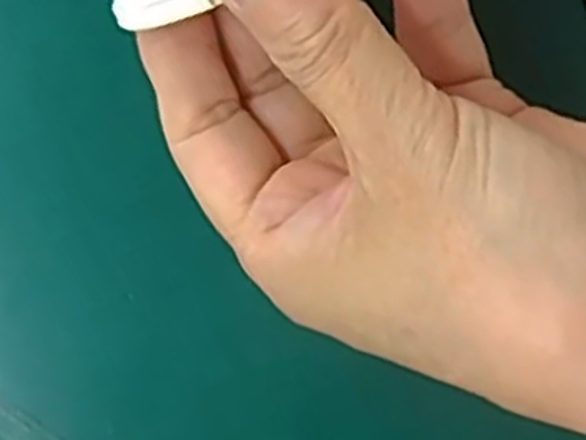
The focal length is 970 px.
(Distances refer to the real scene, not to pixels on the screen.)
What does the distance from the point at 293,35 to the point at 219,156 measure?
4.0 cm

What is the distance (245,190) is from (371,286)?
0.127 ft

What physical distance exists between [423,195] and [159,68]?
0.232 feet

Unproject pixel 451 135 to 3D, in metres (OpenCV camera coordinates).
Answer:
(0.028, -0.015, 0.176)

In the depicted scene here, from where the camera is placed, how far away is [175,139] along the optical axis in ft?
0.707

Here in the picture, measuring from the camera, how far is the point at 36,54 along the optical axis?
26.8 centimetres

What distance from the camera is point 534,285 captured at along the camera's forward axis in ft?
0.547

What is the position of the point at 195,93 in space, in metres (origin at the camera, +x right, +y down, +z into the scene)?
(-0.021, -0.027, 0.214)

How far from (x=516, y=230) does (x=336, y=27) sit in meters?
0.049

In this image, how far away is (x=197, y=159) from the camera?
8.36 inches

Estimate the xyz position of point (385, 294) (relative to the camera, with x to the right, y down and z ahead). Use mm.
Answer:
(17, 14, 184)

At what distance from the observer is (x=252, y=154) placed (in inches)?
8.31

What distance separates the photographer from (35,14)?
27.1 centimetres

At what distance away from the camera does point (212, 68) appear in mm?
216

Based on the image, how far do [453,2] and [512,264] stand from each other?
0.066 m

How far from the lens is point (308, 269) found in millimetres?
196

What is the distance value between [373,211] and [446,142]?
0.019 meters

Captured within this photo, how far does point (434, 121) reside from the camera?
0.177m
